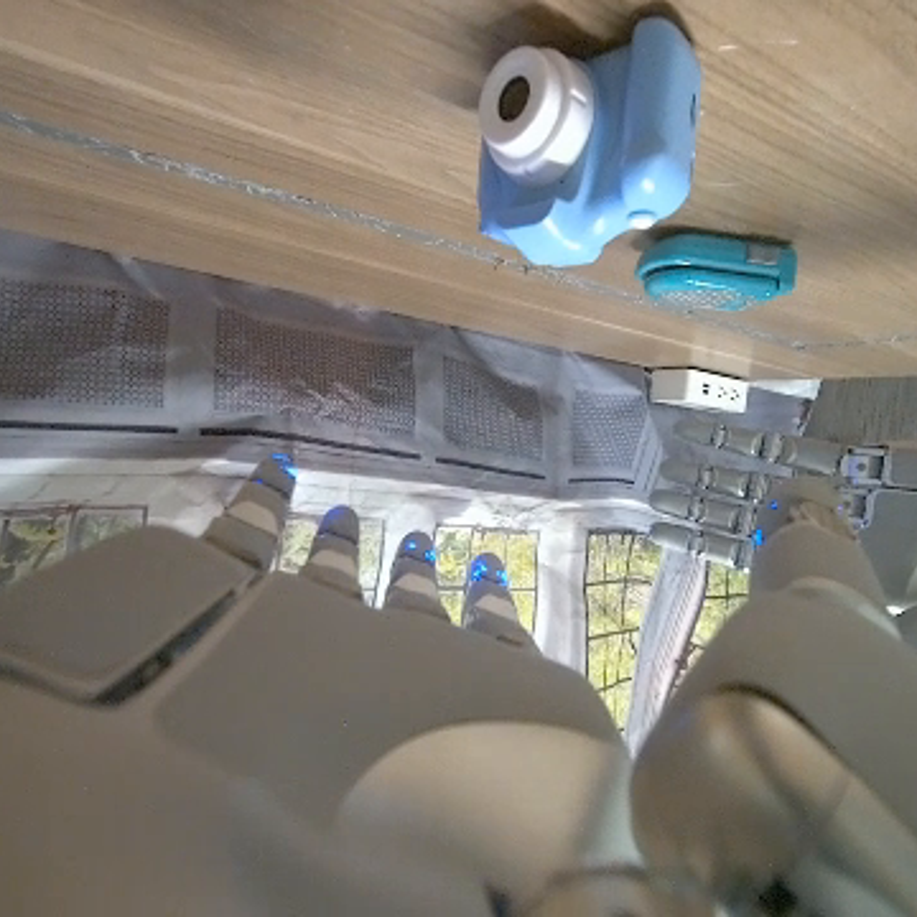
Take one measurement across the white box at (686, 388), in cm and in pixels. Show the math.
Physical size ≈ 15.4 cm
Endpoints: (652, 384), (748, 396)
Size in the image = √((748 − 652)² + (396 − 384)²) = 97 px
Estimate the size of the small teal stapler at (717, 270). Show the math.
Physical size ≈ 9.0 cm
Endpoints: (640, 261), (795, 280)
Size in the image = √((795 − 640)² + (280 − 261)²) = 156 px
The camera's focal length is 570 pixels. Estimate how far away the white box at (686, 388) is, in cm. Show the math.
Distance = focal length × physical size ÷ size in the image = 570 × 15.4 ÷ 97 = 90.5 cm
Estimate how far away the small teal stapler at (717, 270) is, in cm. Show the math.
Distance = focal length × physical size ÷ size in the image = 570 × 9.0 ÷ 156 = 32.9 cm
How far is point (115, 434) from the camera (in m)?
0.503
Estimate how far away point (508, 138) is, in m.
0.180
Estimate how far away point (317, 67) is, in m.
0.216
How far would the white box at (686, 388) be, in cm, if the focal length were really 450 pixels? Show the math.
Distance = focal length × physical size ÷ size in the image = 450 × 15.4 ÷ 97 = 71.4 cm
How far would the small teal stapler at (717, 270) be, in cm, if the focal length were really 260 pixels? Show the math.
Distance = focal length × physical size ÷ size in the image = 260 × 9.0 ÷ 156 = 15.0 cm
